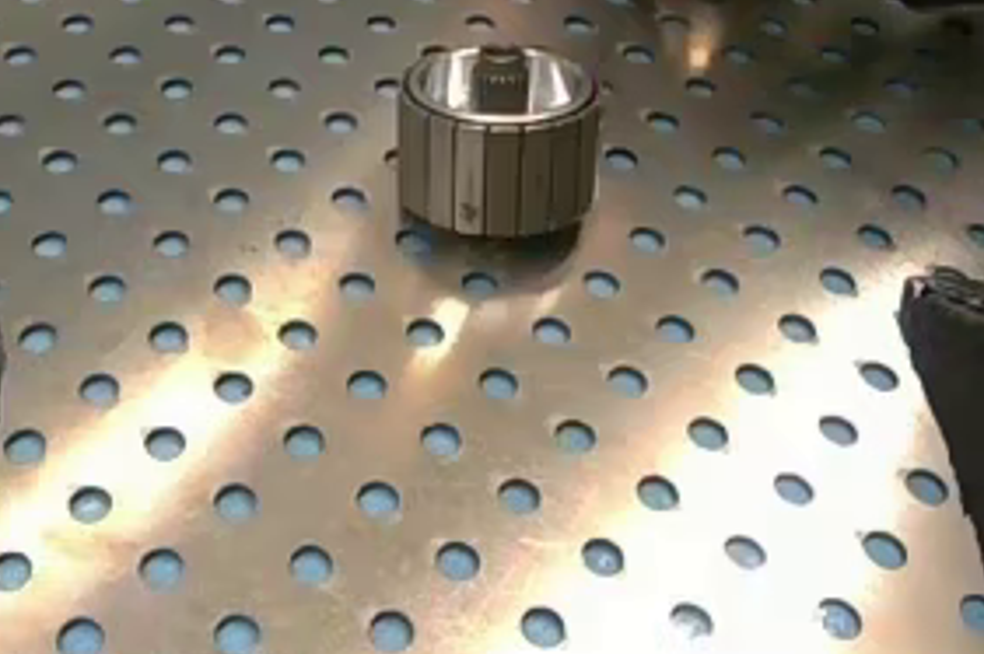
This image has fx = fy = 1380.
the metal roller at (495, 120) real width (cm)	3
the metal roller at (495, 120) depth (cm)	23
